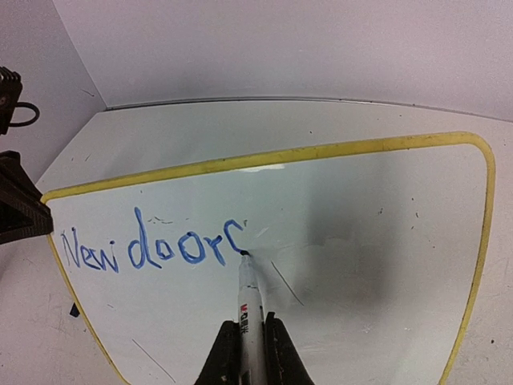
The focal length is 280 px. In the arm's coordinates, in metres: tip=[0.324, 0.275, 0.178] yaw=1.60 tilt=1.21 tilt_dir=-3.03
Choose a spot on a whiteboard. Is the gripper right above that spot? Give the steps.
Whiteboard: pixel (376, 241)
Spot straight below the gripper: (294, 374)
Gap right in the image ≈ 0.058 m
Gap up in the image ≈ 0.044 m
Image right, in the arm's axes = (cos(yaw), sin(yaw)) = (cos(1.60), sin(1.60)) = (-0.029, 1.000)
Image up, in the arm's axes = (-sin(yaw), cos(yaw)) = (-1.000, -0.029)
Move = gap right * image right + gap up * image up = 0.058 * (-0.029, 1.000) + 0.044 * (-1.000, -0.029) = (-0.046, 0.057) m
Goal = tip + move = (0.324, 0.275) + (-0.046, 0.057) = (0.278, 0.332) m
Length of the move = sqrt((-0.046)^2 + 0.057^2) = 0.073 m
Lined up (within 0.02 m)? 0.073 >= 0.02, so no
